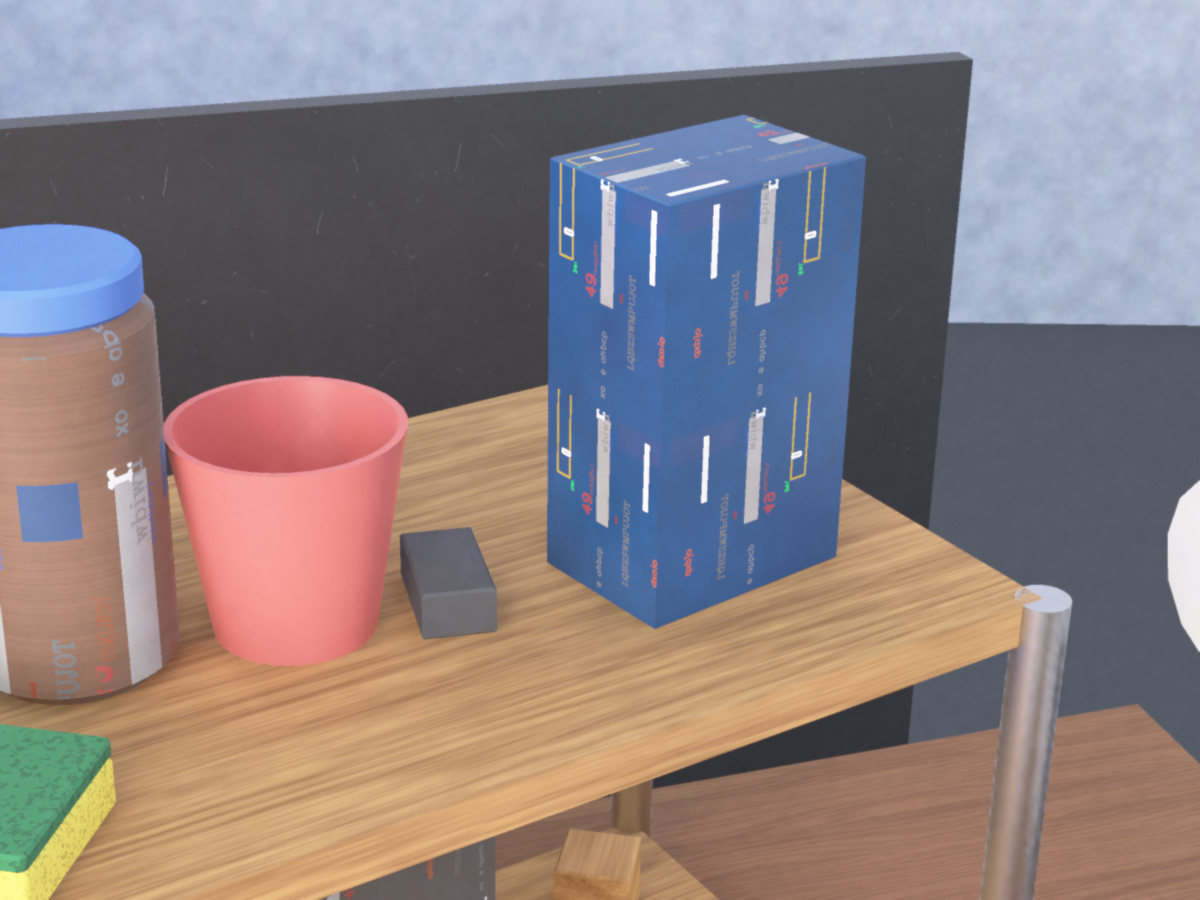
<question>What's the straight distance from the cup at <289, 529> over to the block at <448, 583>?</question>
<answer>About 73 mm apart.</answer>
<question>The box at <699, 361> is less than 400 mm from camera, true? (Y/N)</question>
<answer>N</answer>
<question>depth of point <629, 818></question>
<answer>It's about 1072 mm away.</answer>
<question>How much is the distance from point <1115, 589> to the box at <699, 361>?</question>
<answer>I'd say 2346 mm.</answer>
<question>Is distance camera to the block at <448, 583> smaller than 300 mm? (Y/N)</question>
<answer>N</answer>
